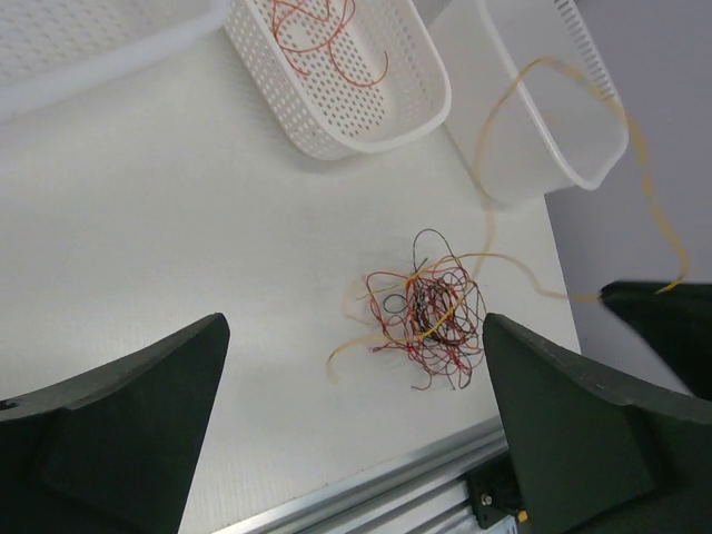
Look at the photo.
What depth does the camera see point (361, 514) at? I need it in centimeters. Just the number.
45.6
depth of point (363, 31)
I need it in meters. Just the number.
0.594
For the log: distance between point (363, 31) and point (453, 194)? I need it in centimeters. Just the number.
26.1
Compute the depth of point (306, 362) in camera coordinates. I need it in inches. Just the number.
17.9
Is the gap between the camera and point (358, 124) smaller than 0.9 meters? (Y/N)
Y.
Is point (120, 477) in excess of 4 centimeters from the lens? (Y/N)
Y.
